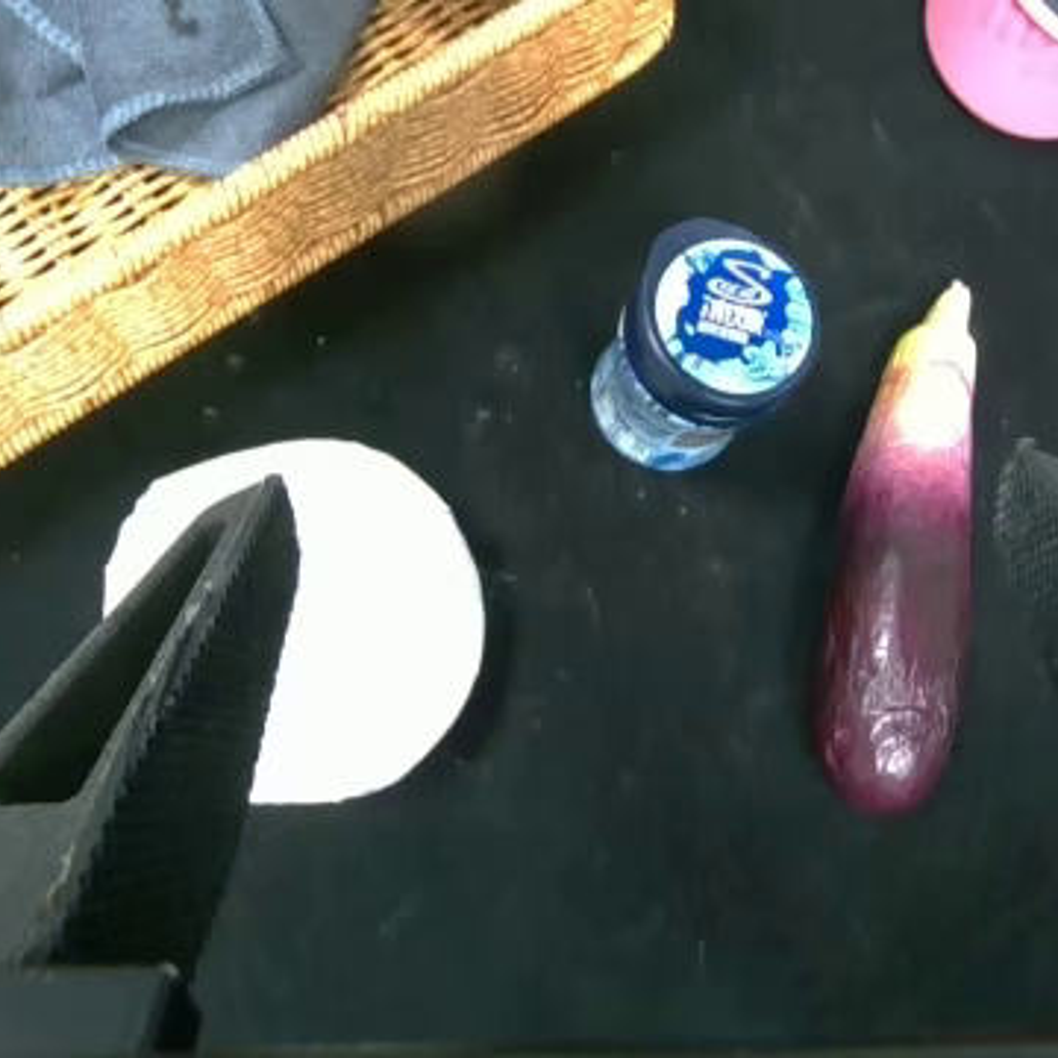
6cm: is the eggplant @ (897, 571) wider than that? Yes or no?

No.

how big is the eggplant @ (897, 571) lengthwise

16.3cm.

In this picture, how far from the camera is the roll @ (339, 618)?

26.6cm.

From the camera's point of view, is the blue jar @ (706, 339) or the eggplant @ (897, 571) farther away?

The eggplant.

